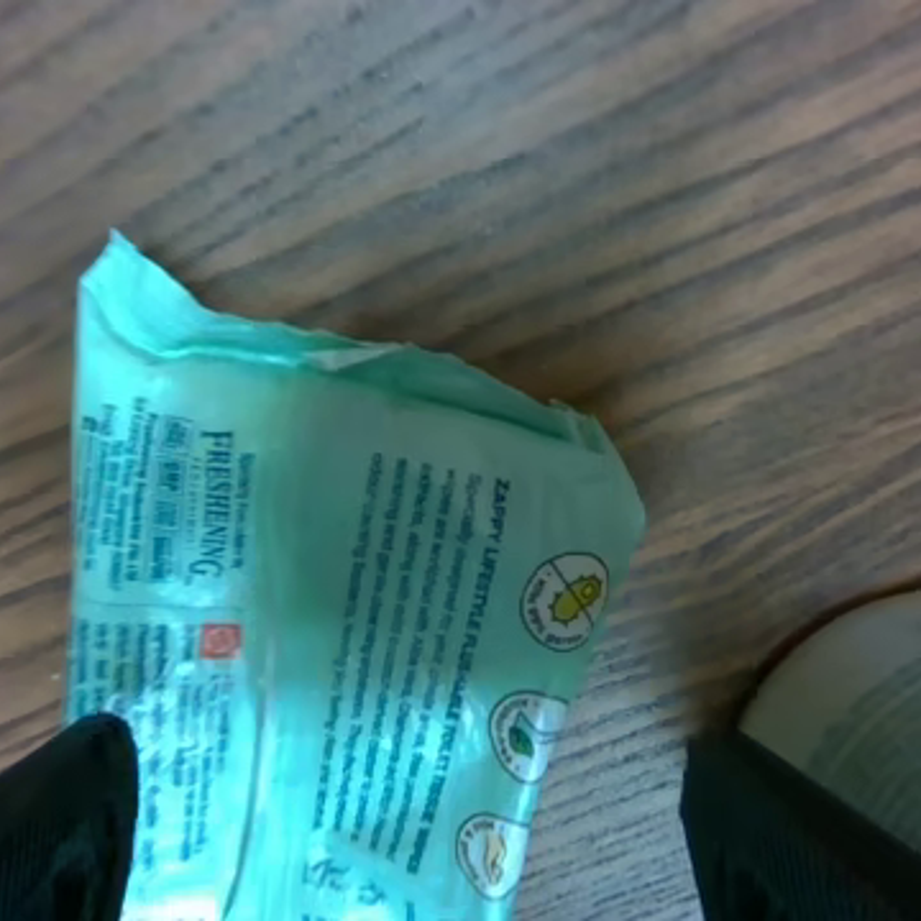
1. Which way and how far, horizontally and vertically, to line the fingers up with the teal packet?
left by 0.3 inches, then up by 0.9 inches
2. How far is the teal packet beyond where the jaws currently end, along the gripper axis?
0.6 inches
